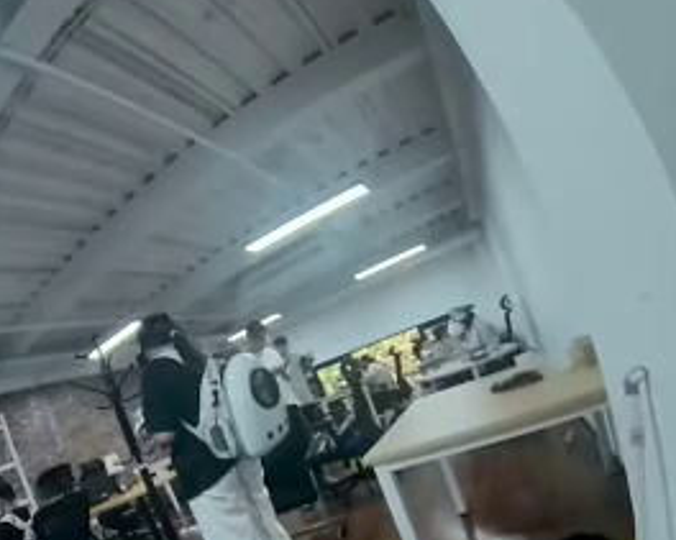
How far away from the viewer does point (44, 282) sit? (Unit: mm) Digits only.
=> 3586
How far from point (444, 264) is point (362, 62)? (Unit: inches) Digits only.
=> 106.6
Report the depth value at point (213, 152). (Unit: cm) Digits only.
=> 277.9
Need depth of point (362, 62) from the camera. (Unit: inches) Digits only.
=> 95.5
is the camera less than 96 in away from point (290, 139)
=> no
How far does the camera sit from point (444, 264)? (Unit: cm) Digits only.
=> 457.8
